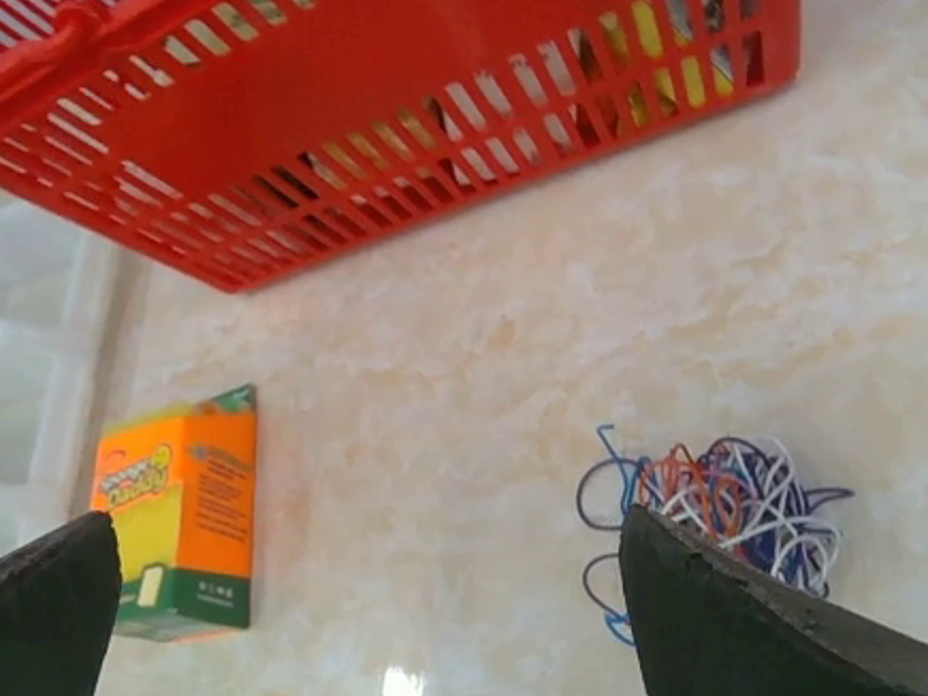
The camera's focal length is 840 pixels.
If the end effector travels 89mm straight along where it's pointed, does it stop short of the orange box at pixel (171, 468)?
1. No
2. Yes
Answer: 2.
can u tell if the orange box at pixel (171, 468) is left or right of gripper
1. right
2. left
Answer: 2.
